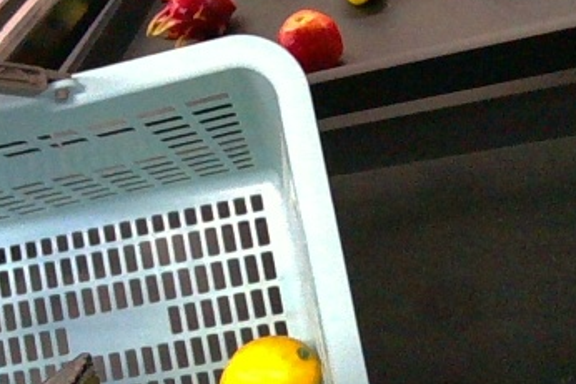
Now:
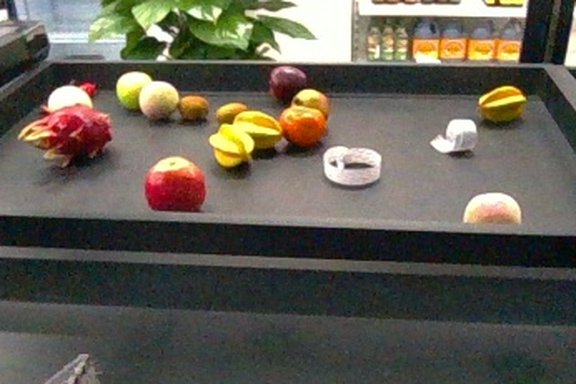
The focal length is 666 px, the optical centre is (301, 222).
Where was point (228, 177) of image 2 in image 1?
[363, 15]
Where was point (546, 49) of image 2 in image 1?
out of view
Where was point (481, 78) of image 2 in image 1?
out of view
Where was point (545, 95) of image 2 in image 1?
out of view
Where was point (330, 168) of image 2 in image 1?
out of view
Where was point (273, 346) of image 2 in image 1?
[446, 194]
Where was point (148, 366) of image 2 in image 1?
hidden
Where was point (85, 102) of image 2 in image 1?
out of view
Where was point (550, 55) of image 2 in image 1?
out of view
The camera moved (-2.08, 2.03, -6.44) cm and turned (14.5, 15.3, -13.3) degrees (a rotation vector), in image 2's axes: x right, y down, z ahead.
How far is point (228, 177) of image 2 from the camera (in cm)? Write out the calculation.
Same point in image 1: (363, 15)
Lens distortion: small
Without the rotation = (363, 15) rotated by (-14.5, -15.3, 13.3) degrees = (211, 187)
Disparity in x = 211 - 228 = -17 px
Pixels from centre = 211 - 301 = -90 px
Depth = (focal length * move right - pixels from centre * move ahead) / disparity = (666 * (-2.08) - (-90) * (-6.44)) / (-17) = (-1385.28 - 579.6) / (-17) = -1964.88 / (-17) = 115.6 cm
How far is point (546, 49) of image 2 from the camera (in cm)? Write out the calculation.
Same point in image 1: out of view, so can't triangulate
Estimated depth ≈ 175.7 cm
